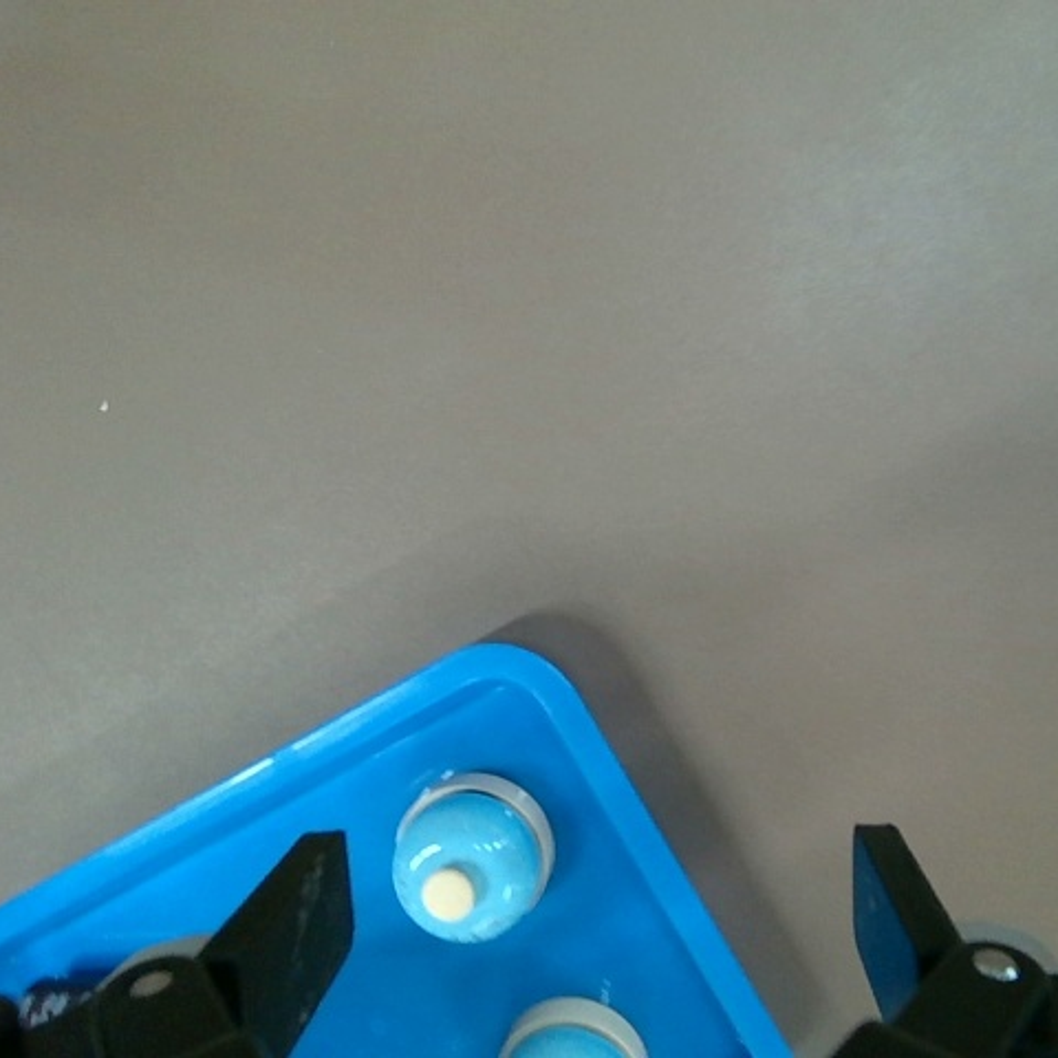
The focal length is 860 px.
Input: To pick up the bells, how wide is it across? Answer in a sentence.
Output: Width-wise, the bells comes in at 6.3 cm.
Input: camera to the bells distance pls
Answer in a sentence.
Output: The image puts the bells at a depth of 32.3 cm.
